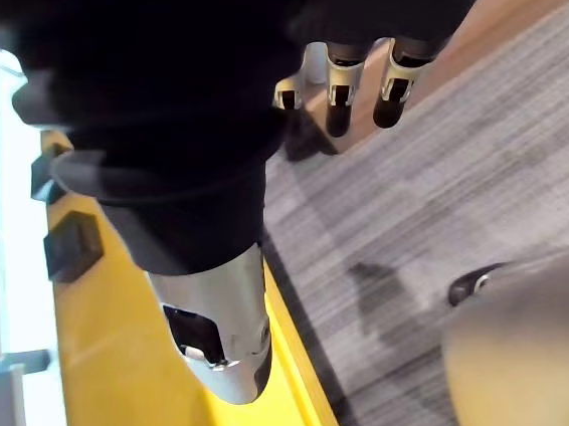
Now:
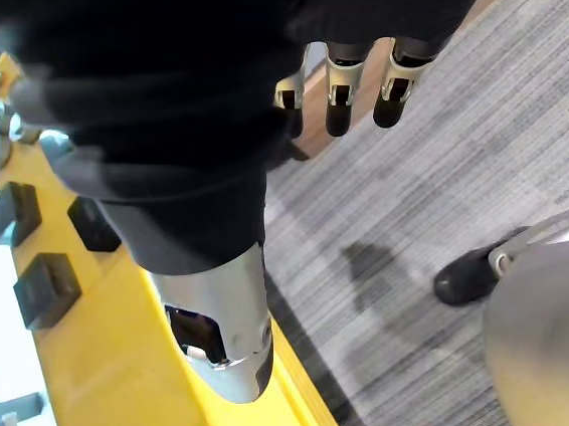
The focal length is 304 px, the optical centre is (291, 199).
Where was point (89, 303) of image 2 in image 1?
[110, 264]
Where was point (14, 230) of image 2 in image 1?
[51, 188]
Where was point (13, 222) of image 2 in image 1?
[51, 181]
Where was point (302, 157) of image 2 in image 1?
[331, 151]
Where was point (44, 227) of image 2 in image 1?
hidden
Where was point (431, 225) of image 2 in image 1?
[454, 232]
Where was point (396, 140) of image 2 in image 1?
[428, 143]
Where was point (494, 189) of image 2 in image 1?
[525, 202]
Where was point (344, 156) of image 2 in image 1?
[373, 154]
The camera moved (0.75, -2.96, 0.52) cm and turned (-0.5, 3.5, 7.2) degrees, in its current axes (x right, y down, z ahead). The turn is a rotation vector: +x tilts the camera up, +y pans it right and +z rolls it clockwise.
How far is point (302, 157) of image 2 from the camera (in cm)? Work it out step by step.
Same point in image 1: (331, 151)
Lens distortion: small
With the camera's turn undone = (331, 151) rotated by (0.5, -3.5, -7.2) degrees = (306, 145)
Shift in y = 145 - 157 = -12 px
Pixels from centre = 145 - 199 = -54 px
Depth = (focal length · move down - pixels from centre · move ahead) / shift = (304 · (-2.96) - (-54) · 0.52) / (-12) = (-899.84 - (-28.08)) / (-12) = -871.76 / (-12) = 72.6 cm
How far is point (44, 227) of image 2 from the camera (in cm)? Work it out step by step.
Same point in image 1: hidden, so can't triangulate
Estimated depth ≈ 69.3 cm
